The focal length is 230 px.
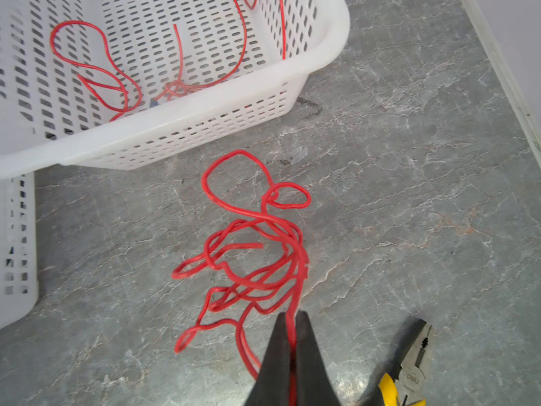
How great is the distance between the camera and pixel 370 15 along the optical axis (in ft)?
0.88

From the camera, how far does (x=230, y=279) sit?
221 mm

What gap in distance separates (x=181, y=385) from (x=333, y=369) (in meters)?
0.13

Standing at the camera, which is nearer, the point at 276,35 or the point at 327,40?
the point at 327,40

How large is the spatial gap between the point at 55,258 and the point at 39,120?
4.86 inches

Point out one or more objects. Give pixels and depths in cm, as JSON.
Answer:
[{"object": "tabletop", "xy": [419, 175], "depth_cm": 22.2}]

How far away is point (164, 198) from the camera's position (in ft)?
0.80

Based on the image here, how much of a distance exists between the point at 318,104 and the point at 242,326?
22.6 centimetres

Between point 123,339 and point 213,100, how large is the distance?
21.3 cm

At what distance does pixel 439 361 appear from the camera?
189mm

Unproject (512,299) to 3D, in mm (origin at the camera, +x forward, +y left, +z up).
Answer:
(191, -221, -83)

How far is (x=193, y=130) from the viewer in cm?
19.3

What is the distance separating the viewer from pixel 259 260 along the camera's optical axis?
222 mm

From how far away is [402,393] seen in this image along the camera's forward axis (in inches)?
6.88

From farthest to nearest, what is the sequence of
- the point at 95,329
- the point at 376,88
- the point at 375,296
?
the point at 376,88 → the point at 95,329 → the point at 375,296

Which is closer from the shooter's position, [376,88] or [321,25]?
[321,25]

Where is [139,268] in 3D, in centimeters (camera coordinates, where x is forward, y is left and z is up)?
(23.3, 12.4, -5.8)

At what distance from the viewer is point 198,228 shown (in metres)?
0.23
